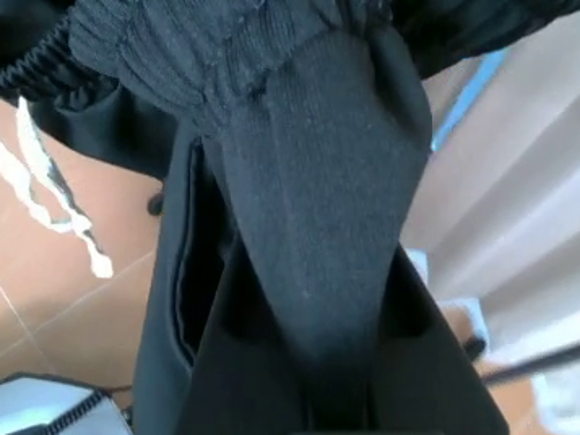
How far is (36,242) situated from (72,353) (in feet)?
0.907

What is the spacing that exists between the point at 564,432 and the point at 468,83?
34.06 inches

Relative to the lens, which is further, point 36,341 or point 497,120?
point 36,341

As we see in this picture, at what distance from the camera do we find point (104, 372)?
1.106 meters

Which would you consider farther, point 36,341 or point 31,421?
point 36,341

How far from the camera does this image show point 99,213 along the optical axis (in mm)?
1252

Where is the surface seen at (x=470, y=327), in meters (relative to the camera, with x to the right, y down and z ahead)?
(0.436, 0.266, 1.298)

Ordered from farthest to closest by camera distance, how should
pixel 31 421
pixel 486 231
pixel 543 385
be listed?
pixel 543 385 > pixel 486 231 > pixel 31 421

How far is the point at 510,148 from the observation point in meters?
0.900

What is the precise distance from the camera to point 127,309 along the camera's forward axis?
1.168m

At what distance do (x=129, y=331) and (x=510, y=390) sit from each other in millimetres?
897

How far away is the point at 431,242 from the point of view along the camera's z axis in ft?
4.142

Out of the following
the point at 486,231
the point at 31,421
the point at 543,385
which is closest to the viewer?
the point at 31,421

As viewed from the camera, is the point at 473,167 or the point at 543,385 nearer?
the point at 473,167

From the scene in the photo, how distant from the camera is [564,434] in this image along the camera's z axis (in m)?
1.226

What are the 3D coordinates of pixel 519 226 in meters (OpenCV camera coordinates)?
(0.402, 0.016, 0.939)

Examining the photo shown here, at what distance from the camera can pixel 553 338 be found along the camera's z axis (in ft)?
3.498

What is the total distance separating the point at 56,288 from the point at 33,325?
0.302 ft

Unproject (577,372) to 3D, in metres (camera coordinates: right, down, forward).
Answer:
(0.609, 0.329, 1.142)

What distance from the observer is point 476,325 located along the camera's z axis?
1.292 m

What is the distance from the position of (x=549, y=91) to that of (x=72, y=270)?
3.342 feet

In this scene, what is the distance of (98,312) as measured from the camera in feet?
3.780

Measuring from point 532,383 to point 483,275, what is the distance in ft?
1.107
